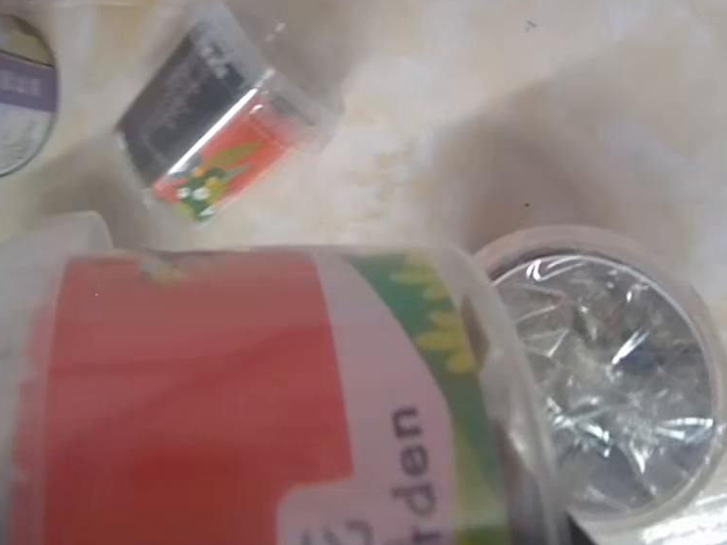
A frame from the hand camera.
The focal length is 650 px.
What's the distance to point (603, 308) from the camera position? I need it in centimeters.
19.9 cm
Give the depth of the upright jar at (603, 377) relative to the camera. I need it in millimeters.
199 mm
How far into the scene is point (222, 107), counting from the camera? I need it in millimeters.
208 mm
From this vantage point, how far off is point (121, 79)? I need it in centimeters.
27.5 cm
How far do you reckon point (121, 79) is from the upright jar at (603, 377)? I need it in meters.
0.219 m
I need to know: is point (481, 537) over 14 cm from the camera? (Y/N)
N
